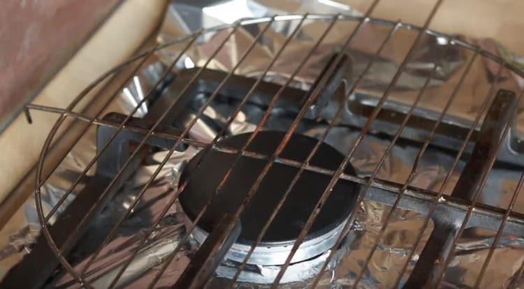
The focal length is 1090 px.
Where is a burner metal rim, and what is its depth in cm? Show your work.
Location: (277, 248)
Opposite edges: (199, 243), (335, 243)
Size in pixels = 335 - 199 = 136 px
Physical size ≈ 5.6 cm
Distance from the camera = focal length * physical size / size in pixels = 1090 * 5.6 / 136 = 44.9 cm
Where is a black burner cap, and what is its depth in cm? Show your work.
Location: (267, 188)
Opposite edges: (181, 183), (357, 193)
Size in pixels = sqrt((357 - 181)^2 + (193 - 183)^2) = 176 px
Physical size ≈ 7.6 cm
Distance from the camera = focal length * physical size / size in pixels = 1090 * 7.6 / 176 = 47.1 cm
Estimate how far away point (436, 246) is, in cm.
44.4
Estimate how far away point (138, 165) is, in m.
0.508
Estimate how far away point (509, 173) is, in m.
0.501
